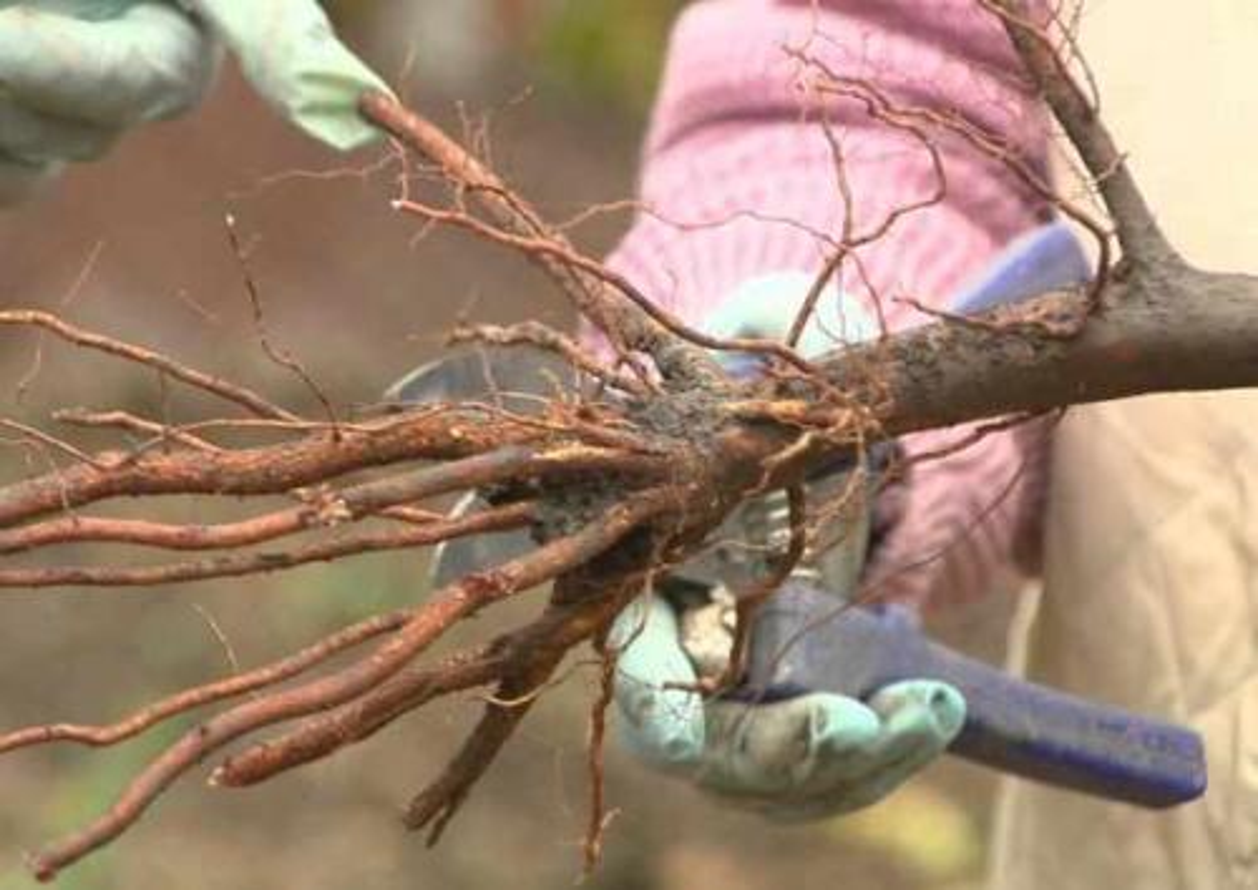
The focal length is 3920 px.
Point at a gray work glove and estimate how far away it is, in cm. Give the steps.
Position in the image: (798, 727)
Endpoints: (778, 275), (778, 818)
Span in pixels = 818 − 275 = 543 px
True span ≈ 12.8 cm
Distance from the camera = focal length × true span / span in pixels = 3920 × 12.8 / 543 = 92.4 cm
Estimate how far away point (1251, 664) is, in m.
0.95
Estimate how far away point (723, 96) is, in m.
1.03
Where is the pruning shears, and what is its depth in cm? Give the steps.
Position in the image: (869, 642)
Endpoints: (393, 393), (1186, 800)
Span in pixels = √((1186 − 393)² + (800 − 393)²) = 891 px
True span ≈ 20.3 cm
Distance from the camera = focal length × true span / span in pixels = 3920 × 20.3 / 891 = 89.3 cm
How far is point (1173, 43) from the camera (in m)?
0.96
